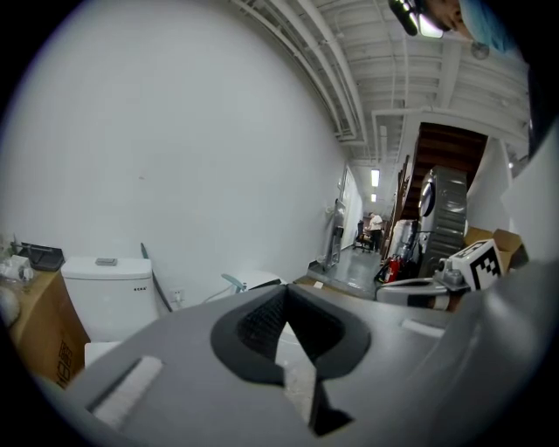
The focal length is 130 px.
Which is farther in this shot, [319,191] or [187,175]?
[319,191]

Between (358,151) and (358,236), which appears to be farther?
(358,236)

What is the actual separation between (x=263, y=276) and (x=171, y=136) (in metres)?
0.985

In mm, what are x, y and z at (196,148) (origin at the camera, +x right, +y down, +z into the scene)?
(-407, -356, 520)

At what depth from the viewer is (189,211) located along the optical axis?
1.854 feet

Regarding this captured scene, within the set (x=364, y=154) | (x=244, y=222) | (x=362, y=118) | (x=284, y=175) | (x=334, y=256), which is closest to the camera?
(x=244, y=222)

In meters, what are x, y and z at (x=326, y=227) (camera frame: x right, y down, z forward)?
(0.734, 0.082, 2.041)

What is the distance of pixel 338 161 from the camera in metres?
2.063

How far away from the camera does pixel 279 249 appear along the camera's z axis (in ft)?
3.918

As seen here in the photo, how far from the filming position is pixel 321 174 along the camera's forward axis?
1.616 m

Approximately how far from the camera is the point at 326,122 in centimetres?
152.0

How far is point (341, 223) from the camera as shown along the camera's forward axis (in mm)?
2068

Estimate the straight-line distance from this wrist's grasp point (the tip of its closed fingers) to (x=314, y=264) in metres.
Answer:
1.944

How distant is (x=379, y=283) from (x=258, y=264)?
172.9 centimetres

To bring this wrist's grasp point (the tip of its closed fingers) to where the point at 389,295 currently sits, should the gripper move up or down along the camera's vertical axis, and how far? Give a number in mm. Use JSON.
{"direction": "down", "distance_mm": 48}

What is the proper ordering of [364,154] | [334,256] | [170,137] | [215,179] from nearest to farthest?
[170,137] → [215,179] → [334,256] → [364,154]

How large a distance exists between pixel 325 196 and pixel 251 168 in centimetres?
131.1

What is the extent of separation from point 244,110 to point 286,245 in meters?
1.140

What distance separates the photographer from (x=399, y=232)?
1838mm

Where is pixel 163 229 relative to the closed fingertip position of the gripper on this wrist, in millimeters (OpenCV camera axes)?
(-541, -22, 372)

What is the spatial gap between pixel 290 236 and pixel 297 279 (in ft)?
2.269

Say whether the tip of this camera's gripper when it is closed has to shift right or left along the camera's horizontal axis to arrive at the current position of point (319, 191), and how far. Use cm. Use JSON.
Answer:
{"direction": "right", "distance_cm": 48.9}

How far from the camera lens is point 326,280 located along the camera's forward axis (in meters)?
1.608

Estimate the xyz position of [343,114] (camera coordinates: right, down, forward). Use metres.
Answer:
(0.940, -1.607, 1.516)

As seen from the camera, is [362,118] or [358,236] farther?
[358,236]

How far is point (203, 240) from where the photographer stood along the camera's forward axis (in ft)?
2.129

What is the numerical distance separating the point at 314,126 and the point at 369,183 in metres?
3.199
